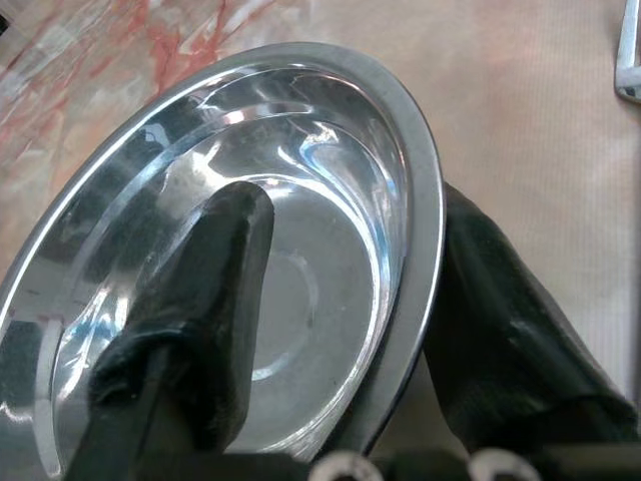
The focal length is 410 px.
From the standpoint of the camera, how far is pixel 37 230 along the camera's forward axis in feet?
0.50

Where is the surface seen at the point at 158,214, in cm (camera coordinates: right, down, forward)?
(-6.5, -0.8, 16.4)

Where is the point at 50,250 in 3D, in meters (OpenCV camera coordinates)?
(-0.102, 0.006, 0.153)

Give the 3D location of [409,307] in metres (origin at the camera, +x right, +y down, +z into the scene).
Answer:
(0.014, 0.012, 0.064)

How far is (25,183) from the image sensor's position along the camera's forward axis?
0.930 ft

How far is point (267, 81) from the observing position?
132mm

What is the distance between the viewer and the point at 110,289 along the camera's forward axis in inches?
6.23

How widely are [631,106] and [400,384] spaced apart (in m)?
0.11

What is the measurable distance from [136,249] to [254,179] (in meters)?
0.06

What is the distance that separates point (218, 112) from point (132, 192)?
0.160ft

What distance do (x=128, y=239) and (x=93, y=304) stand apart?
2.8cm

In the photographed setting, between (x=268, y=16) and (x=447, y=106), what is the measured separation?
150mm

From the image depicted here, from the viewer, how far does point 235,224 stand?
7.4 centimetres

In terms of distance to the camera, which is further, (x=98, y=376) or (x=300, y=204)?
(x=300, y=204)

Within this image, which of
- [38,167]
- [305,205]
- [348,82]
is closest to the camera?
[348,82]

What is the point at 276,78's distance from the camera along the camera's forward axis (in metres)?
0.13

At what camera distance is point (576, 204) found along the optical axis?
0.10 metres

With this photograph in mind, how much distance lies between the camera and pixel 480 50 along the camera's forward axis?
147mm

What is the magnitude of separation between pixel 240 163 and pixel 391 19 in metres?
0.10

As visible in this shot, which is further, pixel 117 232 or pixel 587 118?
pixel 117 232

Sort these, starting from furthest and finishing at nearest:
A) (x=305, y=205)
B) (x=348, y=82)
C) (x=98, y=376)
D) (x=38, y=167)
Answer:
(x=38, y=167) → (x=305, y=205) → (x=348, y=82) → (x=98, y=376)

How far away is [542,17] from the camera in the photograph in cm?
14.1
